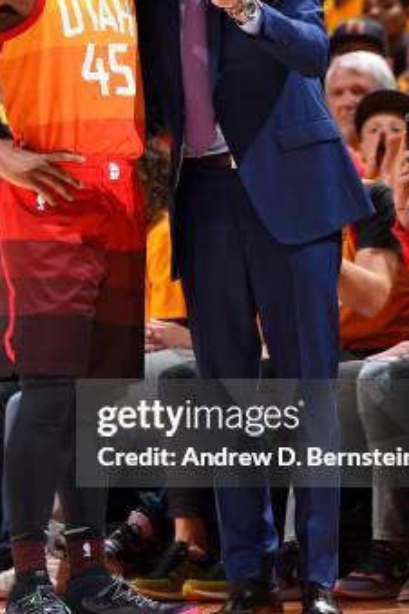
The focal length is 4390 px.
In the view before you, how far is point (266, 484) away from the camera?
10.5 meters

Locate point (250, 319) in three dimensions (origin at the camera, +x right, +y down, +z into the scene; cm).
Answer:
(11, 3, 1045)

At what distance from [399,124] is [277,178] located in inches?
141

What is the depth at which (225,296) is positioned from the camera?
10.4m

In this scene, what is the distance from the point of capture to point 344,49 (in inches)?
618

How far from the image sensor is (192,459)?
12.1 meters

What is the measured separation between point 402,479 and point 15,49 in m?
2.32

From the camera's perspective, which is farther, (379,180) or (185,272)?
(379,180)

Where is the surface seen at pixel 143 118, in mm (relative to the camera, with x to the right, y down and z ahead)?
(-144, -447, 10416)

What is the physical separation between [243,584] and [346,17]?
854cm

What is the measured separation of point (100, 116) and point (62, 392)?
0.64 meters

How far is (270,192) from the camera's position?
10151 millimetres

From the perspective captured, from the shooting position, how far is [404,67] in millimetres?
17167

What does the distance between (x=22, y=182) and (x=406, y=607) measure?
6.89 ft

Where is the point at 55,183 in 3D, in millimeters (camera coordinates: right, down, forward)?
(-336, -277, 9861)

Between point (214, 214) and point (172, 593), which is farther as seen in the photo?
point (172, 593)

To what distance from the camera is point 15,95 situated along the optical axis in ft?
33.1

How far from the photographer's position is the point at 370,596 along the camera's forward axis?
475 inches

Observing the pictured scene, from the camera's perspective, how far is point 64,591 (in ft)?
36.9

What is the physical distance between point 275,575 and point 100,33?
1.97 metres

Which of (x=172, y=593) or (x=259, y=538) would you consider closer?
(x=259, y=538)
